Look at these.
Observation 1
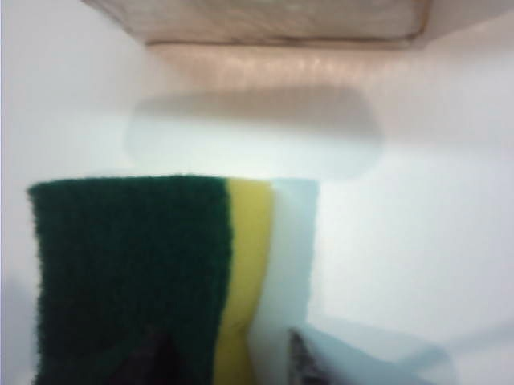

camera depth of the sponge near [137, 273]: 10 centimeters
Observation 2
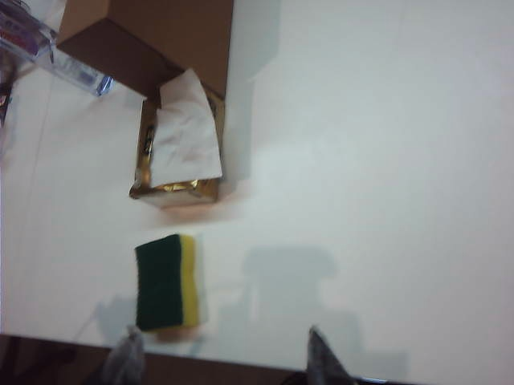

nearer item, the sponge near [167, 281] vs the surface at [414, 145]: The surface at [414, 145]
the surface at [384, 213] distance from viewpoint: 33 centimeters
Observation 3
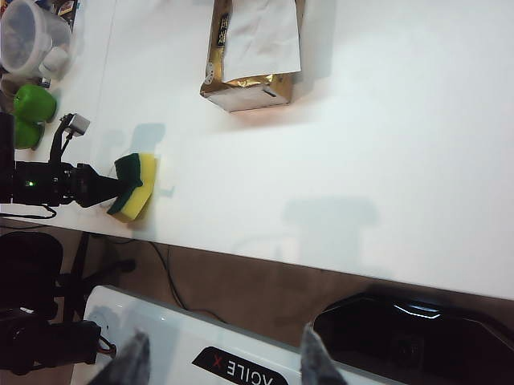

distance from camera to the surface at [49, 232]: 225 centimeters
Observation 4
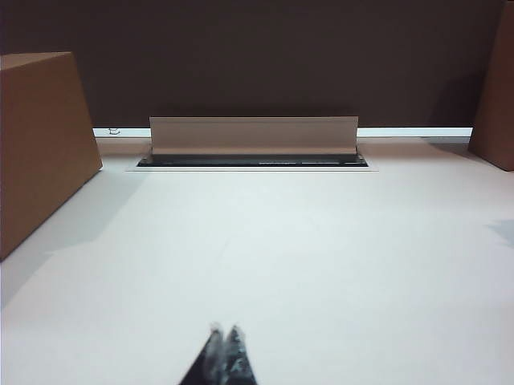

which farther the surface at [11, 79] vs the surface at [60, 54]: The surface at [60, 54]
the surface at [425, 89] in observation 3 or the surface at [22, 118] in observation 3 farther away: The surface at [22, 118] in observation 3
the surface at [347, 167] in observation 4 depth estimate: 58 centimeters
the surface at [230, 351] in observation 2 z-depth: 38 centimeters
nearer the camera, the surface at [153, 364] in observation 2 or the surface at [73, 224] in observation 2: The surface at [73, 224] in observation 2
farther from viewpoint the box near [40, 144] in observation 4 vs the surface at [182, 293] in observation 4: The box near [40, 144] in observation 4
